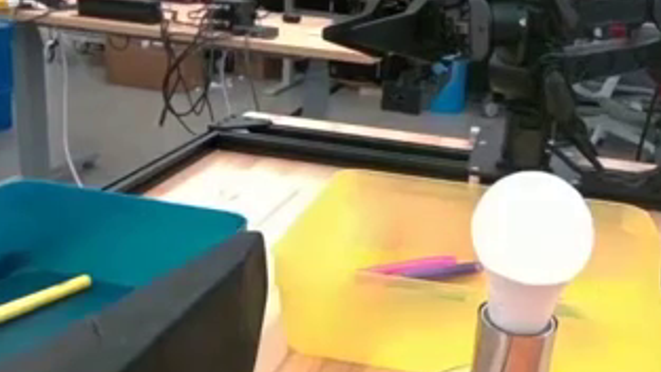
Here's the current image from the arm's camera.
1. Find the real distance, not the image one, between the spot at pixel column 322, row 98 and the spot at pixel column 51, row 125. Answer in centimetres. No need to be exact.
132 centimetres
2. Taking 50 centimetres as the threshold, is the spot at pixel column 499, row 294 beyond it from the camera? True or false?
false
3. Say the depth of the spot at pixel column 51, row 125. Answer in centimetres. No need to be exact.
309 centimetres
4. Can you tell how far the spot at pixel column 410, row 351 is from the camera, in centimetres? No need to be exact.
43 centimetres
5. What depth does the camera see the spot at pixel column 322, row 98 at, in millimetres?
2471 millimetres
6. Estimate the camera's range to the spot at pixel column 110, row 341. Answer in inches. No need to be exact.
3 inches
